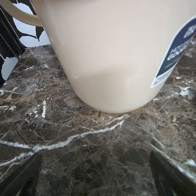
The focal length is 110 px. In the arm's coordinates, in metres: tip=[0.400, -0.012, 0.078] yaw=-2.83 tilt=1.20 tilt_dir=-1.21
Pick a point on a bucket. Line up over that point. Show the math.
Bucket: pixel (110, 59)
Where the gripper would land: (100, 171)
Error right in the image ≈ 0.020 m
Error up in the image ≈ 0.058 m
Image right, in the arm's axes = (cos(yaw), sin(yaw)) = (cos(-2.83), sin(-2.83)) = (-0.952, -0.307)
Image up, in the arm's axes = (-sin(yaw), cos(yaw)) = (0.307, -0.952)
Move = error right × image right + error up × image up = 0.020 × (-0.952, -0.307) + 0.058 × (0.307, -0.952) = (-0.001, -0.061) m
Target = tip + move = (0.400, -0.012) + (-0.001, -0.061) = (0.399, -0.073) m
Length of the move = √((-0.001)² + (-0.061)²) = 0.061 m
Lined up already (within 0.02 m)? 0.061 ≥ 0.02, so no
